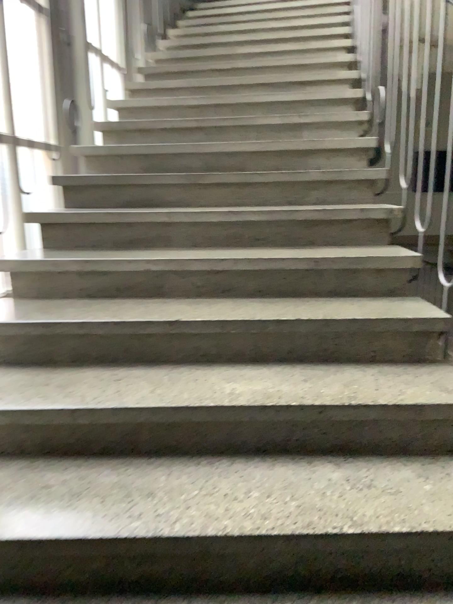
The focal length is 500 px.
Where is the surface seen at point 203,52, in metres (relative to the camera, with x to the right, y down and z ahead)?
(-0.18, -1.96, 4.07)

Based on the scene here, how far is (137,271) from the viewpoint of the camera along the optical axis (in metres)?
1.91

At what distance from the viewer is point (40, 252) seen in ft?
7.31

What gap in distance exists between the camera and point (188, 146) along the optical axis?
2.85 metres

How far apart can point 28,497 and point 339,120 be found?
250 cm

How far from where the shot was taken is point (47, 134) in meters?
2.82

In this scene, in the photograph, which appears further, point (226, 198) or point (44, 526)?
point (226, 198)

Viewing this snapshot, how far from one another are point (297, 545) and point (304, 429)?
1.15ft

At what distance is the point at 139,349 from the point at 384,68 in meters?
1.82

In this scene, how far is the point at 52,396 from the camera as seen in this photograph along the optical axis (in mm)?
1422

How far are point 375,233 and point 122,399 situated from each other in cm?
132

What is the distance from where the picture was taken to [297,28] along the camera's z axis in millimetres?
4320

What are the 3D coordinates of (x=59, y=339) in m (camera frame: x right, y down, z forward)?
(-0.56, 0.15, 1.69)

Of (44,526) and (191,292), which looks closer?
(44,526)

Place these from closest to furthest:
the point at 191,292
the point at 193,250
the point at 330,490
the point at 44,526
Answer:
1. the point at 44,526
2. the point at 330,490
3. the point at 191,292
4. the point at 193,250

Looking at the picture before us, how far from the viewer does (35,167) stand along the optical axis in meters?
2.77

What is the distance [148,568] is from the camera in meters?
1.11

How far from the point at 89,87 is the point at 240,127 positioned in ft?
3.92

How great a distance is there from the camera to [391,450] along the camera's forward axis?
140cm

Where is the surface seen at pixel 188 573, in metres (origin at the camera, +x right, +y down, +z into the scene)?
(-0.08, 0.61, 1.11)

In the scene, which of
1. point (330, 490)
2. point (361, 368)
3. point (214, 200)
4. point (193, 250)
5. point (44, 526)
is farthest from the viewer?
point (214, 200)

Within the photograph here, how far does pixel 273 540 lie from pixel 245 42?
402 centimetres

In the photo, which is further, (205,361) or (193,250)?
(193,250)
